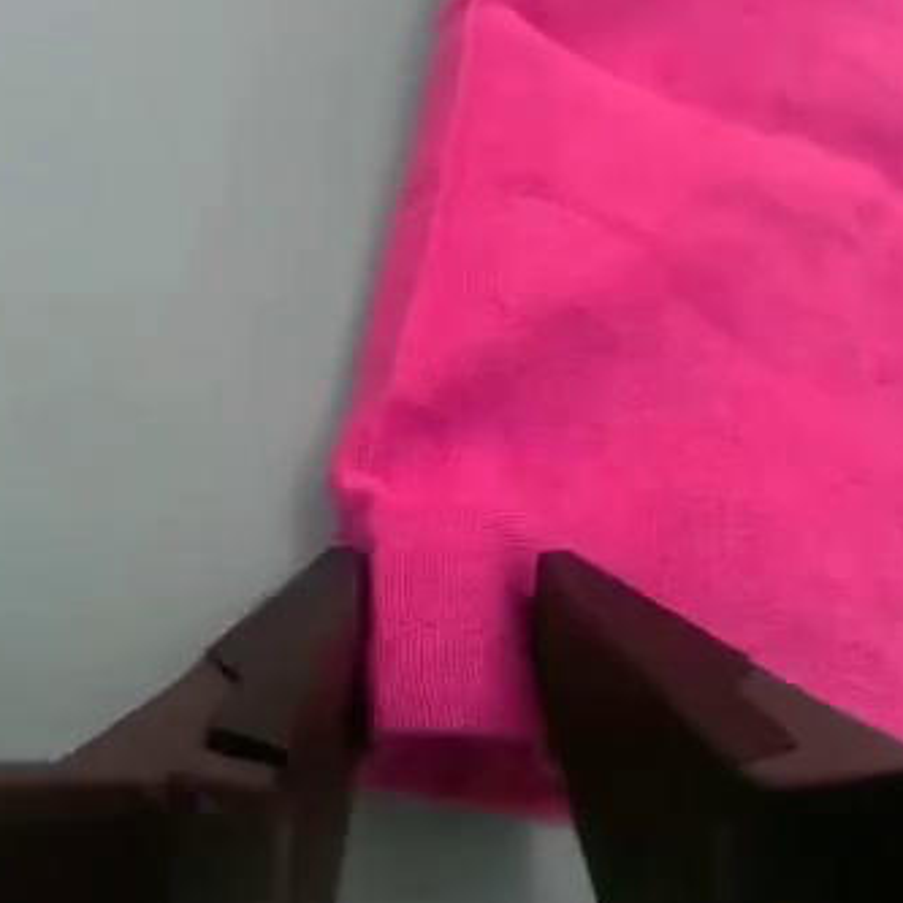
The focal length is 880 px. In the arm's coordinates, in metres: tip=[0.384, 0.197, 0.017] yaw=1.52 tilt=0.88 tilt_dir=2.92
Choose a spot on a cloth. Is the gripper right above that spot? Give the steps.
Cloth: pixel (795, 343)
Spot straight below the gripper: (441, 593)
Offset right in the image ~ 0.060 m
Offset up in the image ~ 0.045 m
Image right, in the arm's axes = (cos(yaw), sin(yaw)) = (cos(1.52), sin(1.52)) = (0.051, 0.999)
Image up, in the arm's axes = (-sin(yaw), cos(yaw)) = (-0.999, 0.051)
Move = offset right * image right + offset up * image up = 0.060 * (0.051, 0.999) + 0.045 * (-0.999, 0.051) = (-0.042, 0.062) m
New position = tip + move = (0.384, 0.197) + (-0.042, 0.062) = (0.342, 0.259) m
Length of the move = sqrt((-0.042)**2 + 0.062**2) = 0.075 m
Lined up (within 0.02 m)? 0.075 >= 0.02, so no
